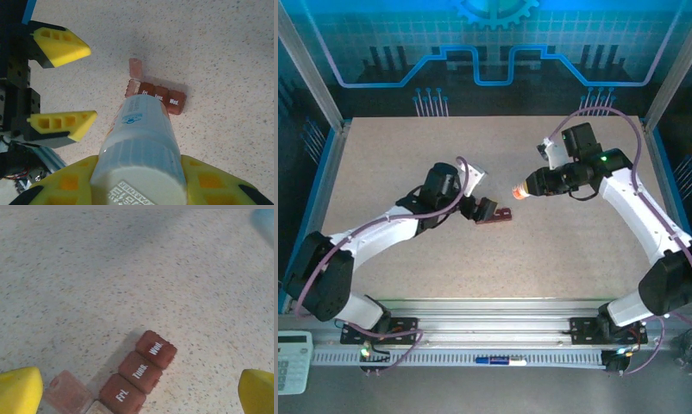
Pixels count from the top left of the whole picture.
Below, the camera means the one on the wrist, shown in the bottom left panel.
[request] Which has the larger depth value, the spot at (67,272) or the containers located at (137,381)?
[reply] the spot at (67,272)
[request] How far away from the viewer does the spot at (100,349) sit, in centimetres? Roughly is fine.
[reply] approx. 25cm
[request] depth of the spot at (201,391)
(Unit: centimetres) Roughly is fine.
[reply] approx. 24cm
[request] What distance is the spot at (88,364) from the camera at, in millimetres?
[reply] approx. 242mm
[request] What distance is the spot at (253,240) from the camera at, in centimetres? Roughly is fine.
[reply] approx. 36cm
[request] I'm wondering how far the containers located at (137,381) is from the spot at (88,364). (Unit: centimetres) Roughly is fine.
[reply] approx. 6cm
